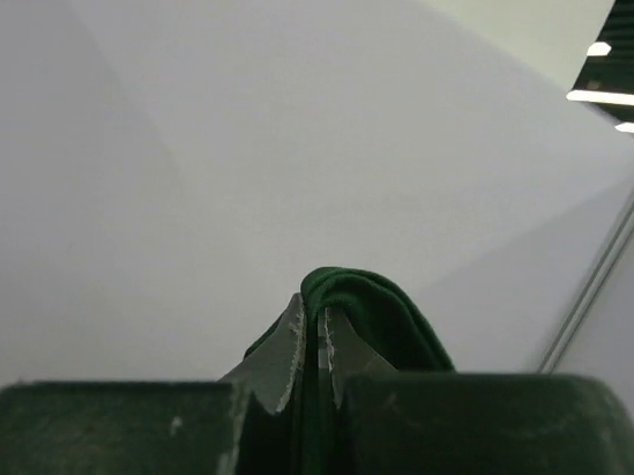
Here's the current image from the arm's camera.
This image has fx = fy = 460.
[INFO] the spot at pixel (x=558, y=239) distance to camera: 33.0 inches
[INFO] the spot at pixel (x=495, y=112) depth value: 27.3 inches
[INFO] the spot at pixel (x=223, y=360) z distance from camera: 27.1 inches
[INFO] the spot at pixel (x=46, y=323) depth from viewpoint: 22.9 inches
[INFO] sensor-to-spot at pixel (x=149, y=320) distance: 24.6 inches
[INFO] farther of the spot at pixel (x=81, y=195) and the spot at pixel (x=491, y=195): The spot at pixel (x=491, y=195)
